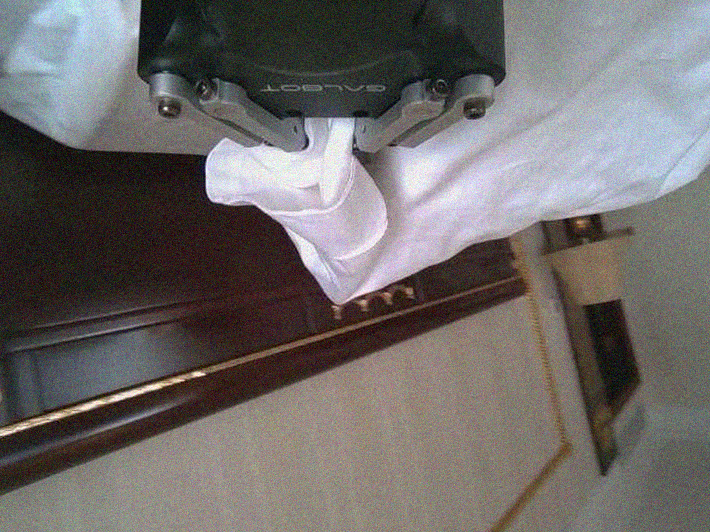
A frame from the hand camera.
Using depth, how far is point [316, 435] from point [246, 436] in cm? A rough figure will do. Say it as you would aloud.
twenty-three centimetres

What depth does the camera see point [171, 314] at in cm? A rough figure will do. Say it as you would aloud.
ninety-seven centimetres

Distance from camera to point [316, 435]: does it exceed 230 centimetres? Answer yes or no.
no

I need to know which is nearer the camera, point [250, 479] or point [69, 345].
point [69, 345]

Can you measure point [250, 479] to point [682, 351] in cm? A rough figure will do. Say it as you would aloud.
three hundred seventy-nine centimetres

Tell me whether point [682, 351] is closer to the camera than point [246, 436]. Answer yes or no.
no

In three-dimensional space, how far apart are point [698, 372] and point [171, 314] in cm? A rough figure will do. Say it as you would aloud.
four hundred seven centimetres

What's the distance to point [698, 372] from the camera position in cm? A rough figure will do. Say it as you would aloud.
three hundred fifty-two centimetres

